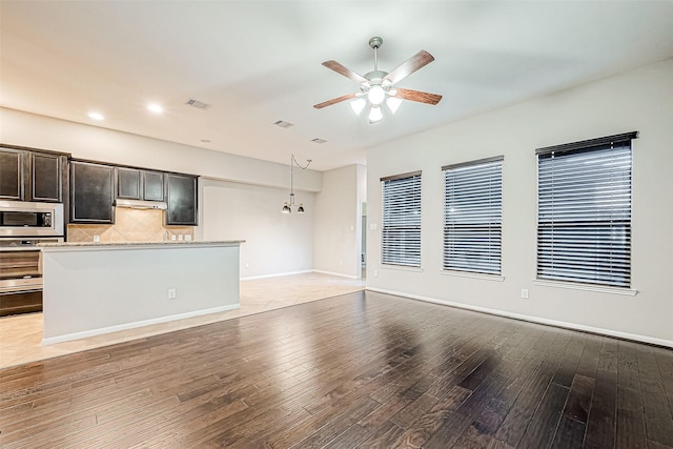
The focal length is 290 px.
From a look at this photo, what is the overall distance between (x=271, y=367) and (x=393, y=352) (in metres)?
1.24

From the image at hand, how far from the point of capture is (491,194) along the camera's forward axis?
178 inches

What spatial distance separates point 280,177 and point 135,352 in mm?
5496

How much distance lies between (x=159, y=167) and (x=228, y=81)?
3276 mm

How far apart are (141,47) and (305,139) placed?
3.16 metres

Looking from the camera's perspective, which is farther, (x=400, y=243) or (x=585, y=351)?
(x=400, y=243)

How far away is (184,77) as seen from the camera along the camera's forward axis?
3490mm

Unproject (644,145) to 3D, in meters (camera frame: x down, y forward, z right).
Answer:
(-0.90, 3.30, 3.51)

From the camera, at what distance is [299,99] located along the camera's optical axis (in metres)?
4.05

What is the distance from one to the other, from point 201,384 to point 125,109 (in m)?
4.24

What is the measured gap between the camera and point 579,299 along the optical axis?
3686 millimetres

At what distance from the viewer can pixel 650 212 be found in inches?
128

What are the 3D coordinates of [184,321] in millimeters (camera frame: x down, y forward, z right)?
(1349, 4039, -2119)

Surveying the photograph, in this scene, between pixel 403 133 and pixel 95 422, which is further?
pixel 403 133

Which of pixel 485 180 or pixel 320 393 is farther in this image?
pixel 485 180

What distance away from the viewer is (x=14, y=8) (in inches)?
94.8

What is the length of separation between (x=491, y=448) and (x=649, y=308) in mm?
3041

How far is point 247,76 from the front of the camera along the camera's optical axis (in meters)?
3.46

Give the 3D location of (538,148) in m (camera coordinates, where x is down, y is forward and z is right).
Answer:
(-1.05, 4.02, 2.81)

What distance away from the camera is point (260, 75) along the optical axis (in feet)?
11.3

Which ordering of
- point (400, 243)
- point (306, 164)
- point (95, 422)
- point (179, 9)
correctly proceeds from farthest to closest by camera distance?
1. point (306, 164)
2. point (400, 243)
3. point (179, 9)
4. point (95, 422)

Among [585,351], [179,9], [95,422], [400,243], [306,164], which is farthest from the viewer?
[306,164]

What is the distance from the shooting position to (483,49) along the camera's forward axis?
2.94 m
